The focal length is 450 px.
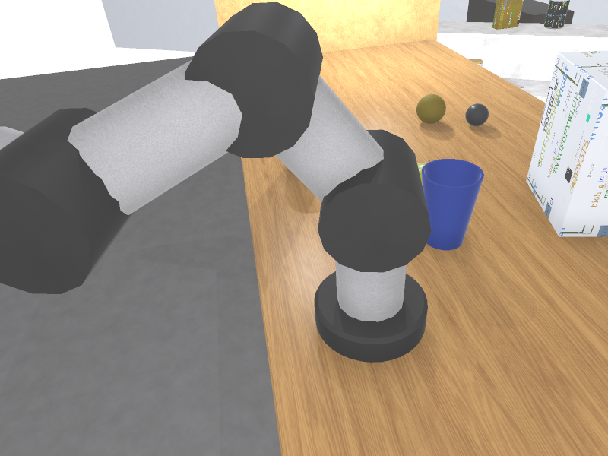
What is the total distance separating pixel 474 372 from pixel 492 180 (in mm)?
379

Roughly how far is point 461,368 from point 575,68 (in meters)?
0.388

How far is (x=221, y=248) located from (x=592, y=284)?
167.4 centimetres

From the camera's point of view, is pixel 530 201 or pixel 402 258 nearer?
pixel 402 258

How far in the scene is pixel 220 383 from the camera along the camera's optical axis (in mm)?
1457

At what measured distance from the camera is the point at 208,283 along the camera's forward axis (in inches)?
73.01

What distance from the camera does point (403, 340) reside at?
1.433 feet

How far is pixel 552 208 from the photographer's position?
608 millimetres

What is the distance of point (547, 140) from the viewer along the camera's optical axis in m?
0.625

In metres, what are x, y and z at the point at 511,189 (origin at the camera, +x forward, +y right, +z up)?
(0.691, 0.318, 0.059)

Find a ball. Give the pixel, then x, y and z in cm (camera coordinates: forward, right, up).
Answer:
(431, 109), at (87.1, 24.6, 23.0)

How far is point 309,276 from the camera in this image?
22.18 inches

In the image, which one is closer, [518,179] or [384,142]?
[384,142]

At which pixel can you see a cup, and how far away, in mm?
(450, 200), 531 mm

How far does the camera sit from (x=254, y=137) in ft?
1.073

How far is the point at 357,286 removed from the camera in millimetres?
428

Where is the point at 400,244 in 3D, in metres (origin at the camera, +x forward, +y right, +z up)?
(0.372, 0.079, -0.013)

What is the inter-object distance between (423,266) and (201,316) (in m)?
1.292

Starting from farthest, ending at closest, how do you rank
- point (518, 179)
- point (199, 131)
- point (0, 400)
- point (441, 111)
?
1. point (0, 400)
2. point (441, 111)
3. point (518, 179)
4. point (199, 131)
